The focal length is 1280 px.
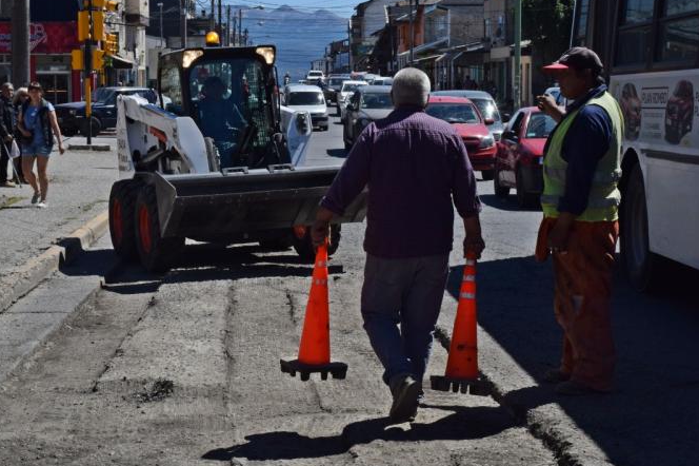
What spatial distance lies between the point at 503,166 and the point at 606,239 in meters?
14.0

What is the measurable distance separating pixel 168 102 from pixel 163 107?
0.37 ft

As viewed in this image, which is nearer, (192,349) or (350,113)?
(192,349)

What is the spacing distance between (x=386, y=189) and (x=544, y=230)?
1074 millimetres

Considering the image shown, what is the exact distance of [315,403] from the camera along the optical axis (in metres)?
7.24

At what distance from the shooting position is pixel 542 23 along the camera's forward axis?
205 feet

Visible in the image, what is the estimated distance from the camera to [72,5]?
58.1 metres

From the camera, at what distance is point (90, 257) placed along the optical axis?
14.1 metres

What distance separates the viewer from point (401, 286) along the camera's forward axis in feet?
22.0

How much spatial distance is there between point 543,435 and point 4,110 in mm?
17740

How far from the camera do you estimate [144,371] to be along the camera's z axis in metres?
8.11

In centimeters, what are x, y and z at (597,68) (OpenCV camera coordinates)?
(137, -91, 708)

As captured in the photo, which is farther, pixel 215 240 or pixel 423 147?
pixel 215 240

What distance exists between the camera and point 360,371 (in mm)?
8062

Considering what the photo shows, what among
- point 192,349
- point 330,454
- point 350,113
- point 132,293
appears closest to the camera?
point 330,454

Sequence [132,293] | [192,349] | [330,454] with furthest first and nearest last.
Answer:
[132,293], [192,349], [330,454]

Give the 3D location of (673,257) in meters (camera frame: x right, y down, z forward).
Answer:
(2.54, 0.19, 10.08)

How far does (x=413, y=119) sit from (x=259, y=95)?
26.0 ft

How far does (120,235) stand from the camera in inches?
543

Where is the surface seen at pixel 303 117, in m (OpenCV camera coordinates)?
(-0.52, -1.31, 14.52)

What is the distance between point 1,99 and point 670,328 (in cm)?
1567

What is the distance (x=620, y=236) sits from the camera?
1200 cm

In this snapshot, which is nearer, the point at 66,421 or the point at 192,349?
the point at 66,421
